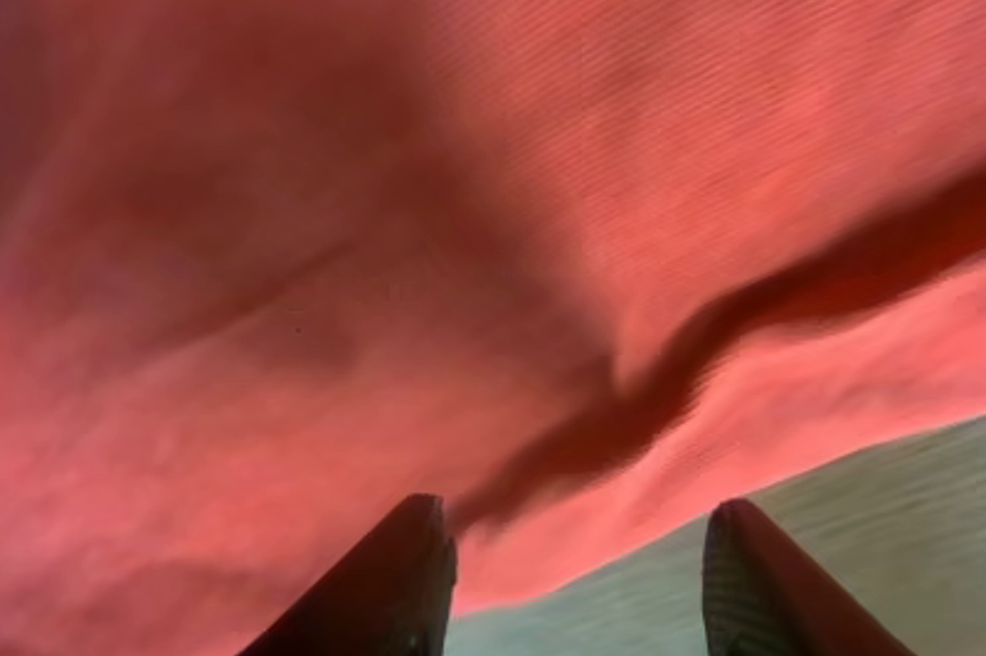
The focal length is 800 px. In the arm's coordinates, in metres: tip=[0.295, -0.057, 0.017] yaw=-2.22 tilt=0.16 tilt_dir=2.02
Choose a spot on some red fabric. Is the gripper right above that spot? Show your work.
Red fabric: pixel (536, 159)
Going straight down, the gripper lands at: (584, 418)
Gap right in the picture ~ -0.007 m
Gap up in the picture ~ 0.037 m
Picture right, in the arm's axes = (cos(yaw), sin(yaw)) = (cos(-2.22), sin(-2.22)) = (-0.605, -0.797)
Picture up, in the arm's axes = (-sin(yaw), cos(yaw)) = (0.797, -0.605)
Move = gap right * picture right + gap up * picture up = -0.007 * (-0.605, -0.797) + 0.037 * (0.797, -0.605) = (0.034, -0.017) m
Goal = tip + move = (0.295, -0.057) + (0.034, -0.017) = (0.329, -0.074) m
Distance to move = sqrt(0.034**2 + (-0.017)**2) = 0.038 m
Lined up (within 0.02 m)? 0.038 >= 0.02, so no
